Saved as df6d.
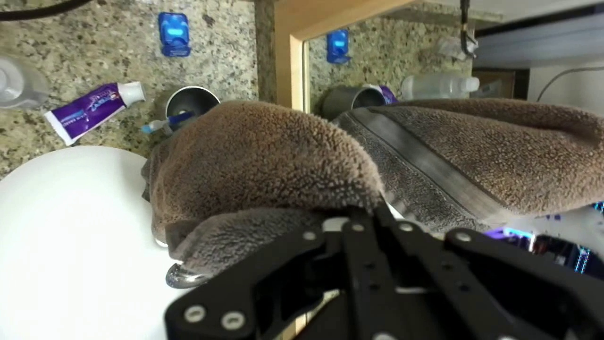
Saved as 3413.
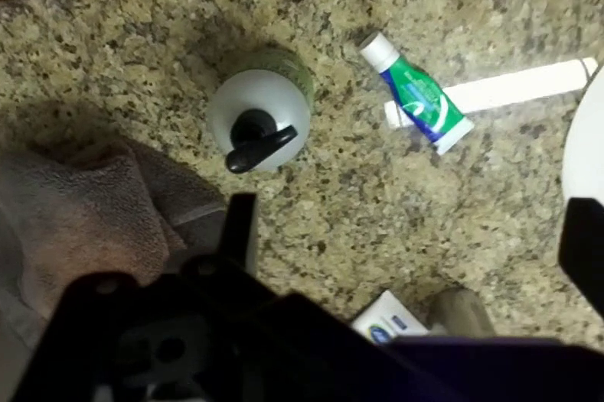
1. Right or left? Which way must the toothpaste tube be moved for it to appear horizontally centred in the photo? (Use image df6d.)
Right
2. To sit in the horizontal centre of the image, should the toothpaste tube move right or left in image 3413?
Left
